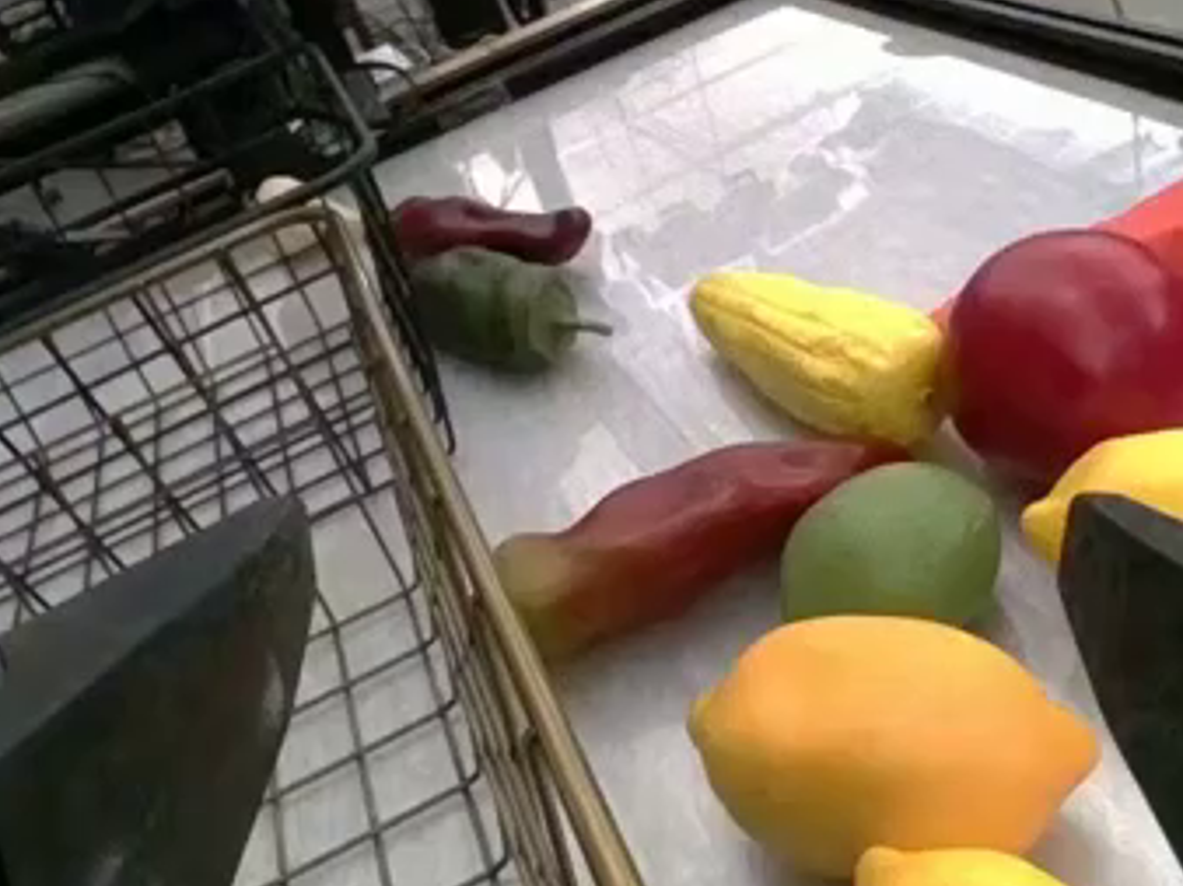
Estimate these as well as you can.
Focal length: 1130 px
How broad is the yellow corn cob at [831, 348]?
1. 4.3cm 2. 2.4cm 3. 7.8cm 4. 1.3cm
1
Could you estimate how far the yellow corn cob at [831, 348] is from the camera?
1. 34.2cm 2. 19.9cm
1
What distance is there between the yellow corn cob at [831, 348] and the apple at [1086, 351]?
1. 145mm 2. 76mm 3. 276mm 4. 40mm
2
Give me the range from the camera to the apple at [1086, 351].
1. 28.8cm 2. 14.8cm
1
